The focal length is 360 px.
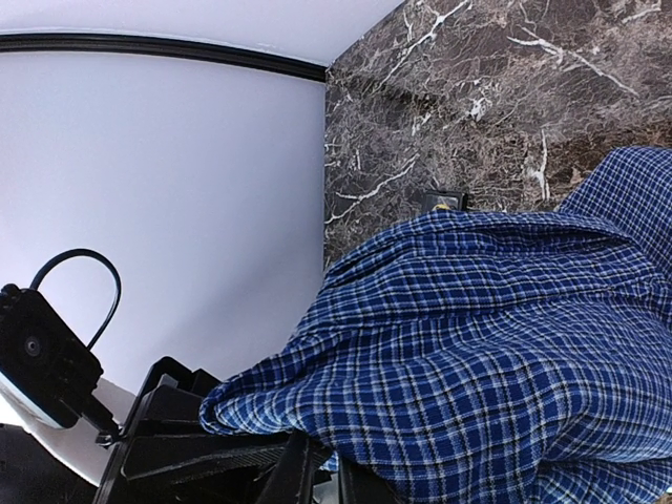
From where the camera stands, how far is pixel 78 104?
536 mm

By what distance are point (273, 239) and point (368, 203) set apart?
0.724 ft

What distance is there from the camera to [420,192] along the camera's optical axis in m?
0.467

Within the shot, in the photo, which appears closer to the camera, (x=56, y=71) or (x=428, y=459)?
(x=428, y=459)

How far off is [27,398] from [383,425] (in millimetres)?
118

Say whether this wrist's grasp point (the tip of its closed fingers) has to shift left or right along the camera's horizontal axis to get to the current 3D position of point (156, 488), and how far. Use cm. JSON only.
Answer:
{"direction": "left", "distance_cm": 6.3}

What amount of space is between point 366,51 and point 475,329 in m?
0.608

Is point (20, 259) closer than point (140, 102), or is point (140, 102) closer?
point (20, 259)

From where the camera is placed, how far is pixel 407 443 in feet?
0.246

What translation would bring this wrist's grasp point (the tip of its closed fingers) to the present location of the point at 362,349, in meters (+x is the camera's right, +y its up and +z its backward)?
(0.011, 0.022, -0.016)

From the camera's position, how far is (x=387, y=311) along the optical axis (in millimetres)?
117

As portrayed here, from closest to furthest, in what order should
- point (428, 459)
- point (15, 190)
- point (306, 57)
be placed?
point (428, 459) → point (15, 190) → point (306, 57)

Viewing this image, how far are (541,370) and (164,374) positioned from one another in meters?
0.167

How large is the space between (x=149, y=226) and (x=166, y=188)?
77 millimetres

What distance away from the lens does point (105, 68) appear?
0.555m

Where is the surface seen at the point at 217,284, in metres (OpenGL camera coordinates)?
(-0.205, -0.059, -0.658)

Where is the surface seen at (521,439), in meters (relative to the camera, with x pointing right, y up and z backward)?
(0.050, -0.048, -0.074)

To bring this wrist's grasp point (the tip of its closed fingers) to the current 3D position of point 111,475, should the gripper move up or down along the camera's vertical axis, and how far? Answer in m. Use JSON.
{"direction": "down", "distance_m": 0.036}

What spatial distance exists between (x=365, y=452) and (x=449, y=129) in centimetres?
42.1

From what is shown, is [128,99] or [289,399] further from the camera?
[128,99]

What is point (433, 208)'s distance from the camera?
43.0cm

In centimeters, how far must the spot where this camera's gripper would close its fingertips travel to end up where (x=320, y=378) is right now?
1.7

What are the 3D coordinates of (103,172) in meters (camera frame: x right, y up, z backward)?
(-0.411, 0.147, -0.564)

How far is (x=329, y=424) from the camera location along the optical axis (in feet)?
0.257

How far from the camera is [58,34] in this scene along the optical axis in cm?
48.8

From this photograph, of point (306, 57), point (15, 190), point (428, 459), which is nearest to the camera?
point (428, 459)

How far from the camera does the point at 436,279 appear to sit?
5.03 inches
